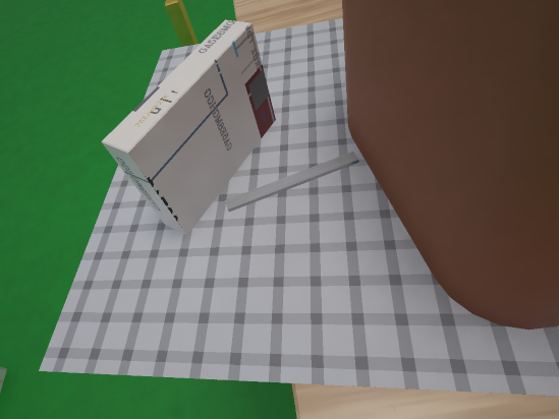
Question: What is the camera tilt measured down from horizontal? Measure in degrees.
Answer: Around 54°.

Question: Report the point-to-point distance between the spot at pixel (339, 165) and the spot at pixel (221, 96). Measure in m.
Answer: Around 0.101 meters.

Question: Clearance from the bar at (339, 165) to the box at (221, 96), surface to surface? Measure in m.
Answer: Around 0.010 meters.

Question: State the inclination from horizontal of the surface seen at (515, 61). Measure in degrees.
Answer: Around 90°.

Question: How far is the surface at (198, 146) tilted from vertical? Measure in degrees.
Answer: Around 0°.

